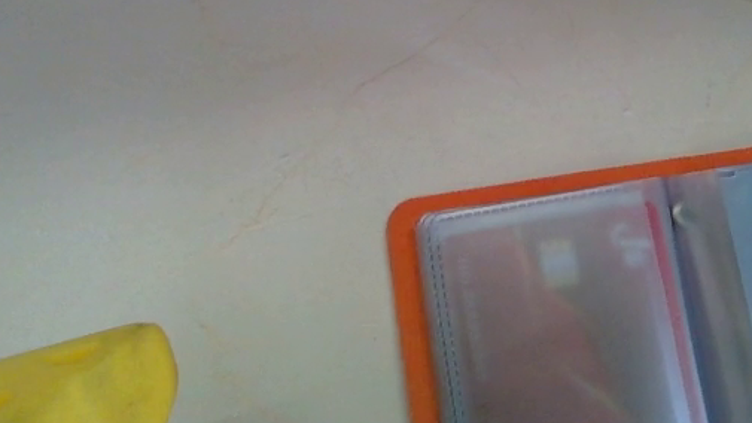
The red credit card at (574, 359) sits 58mm from the gripper's fingertips.
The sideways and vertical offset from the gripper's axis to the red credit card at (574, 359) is 27mm right and 38mm down.
